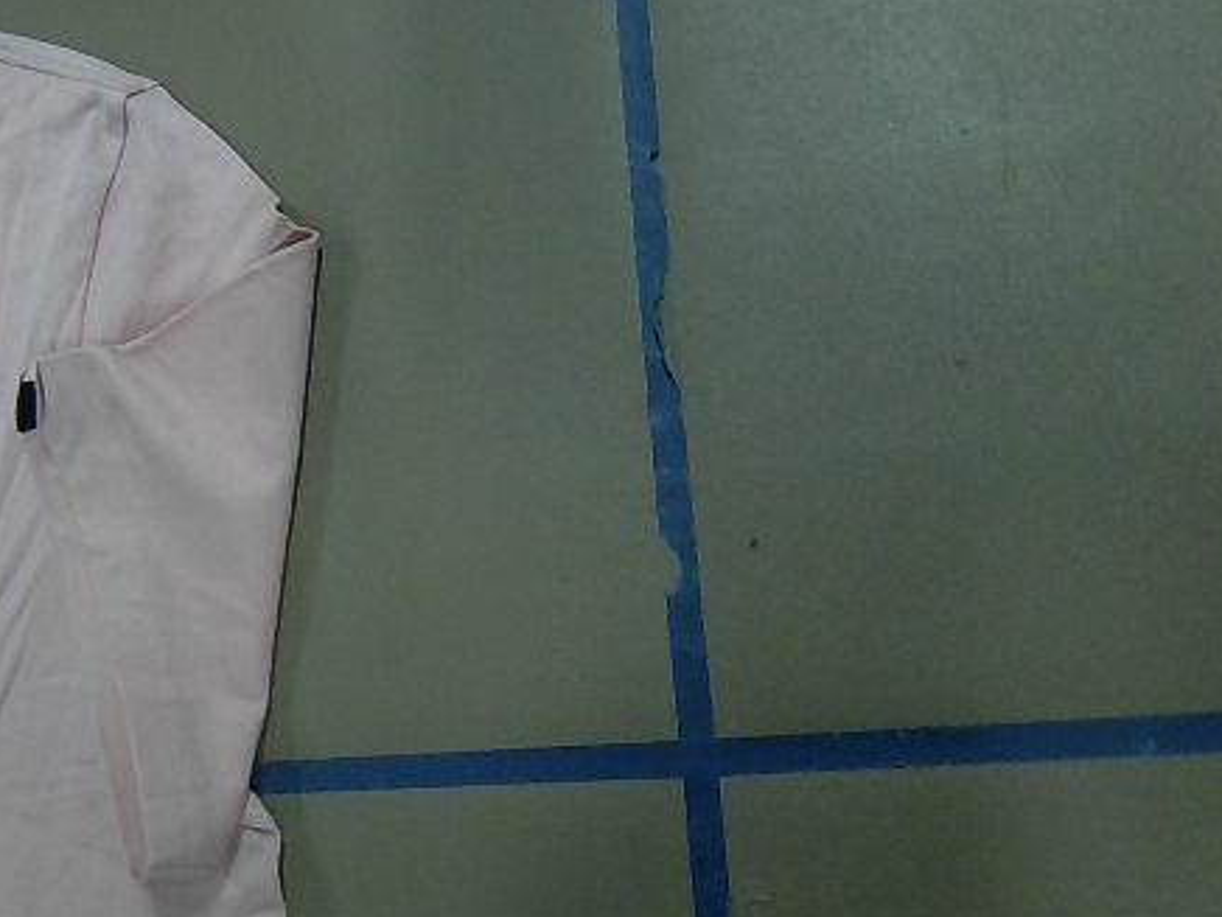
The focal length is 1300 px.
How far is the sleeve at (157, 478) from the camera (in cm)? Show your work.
True size ≈ 22.5 cm
Opposite edges: (117, 813), (200, 126)
Apparent size = √((200 − 117)² + (813 − 126)²) = 692 px
Depth = focal length × true size ÷ apparent size = 1300 × 22.5 ÷ 692 = 42.3 cm
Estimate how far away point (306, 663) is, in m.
0.398
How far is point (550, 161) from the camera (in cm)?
40.3
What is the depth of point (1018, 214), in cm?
35.8
